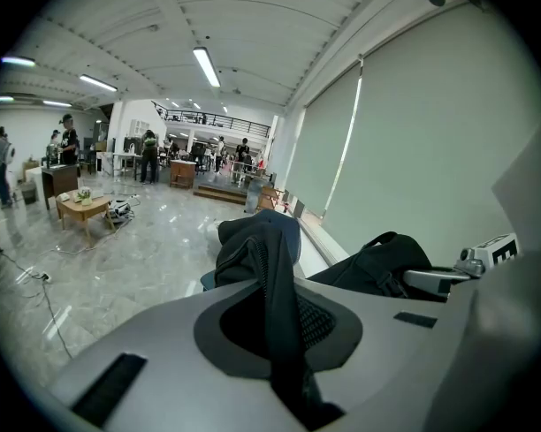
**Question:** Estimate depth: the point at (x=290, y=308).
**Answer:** 0.08 m

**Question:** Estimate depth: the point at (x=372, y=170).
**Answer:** 0.75 m

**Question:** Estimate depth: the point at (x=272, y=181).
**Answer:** 2.93 m

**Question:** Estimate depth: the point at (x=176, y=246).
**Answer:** 1.37 m

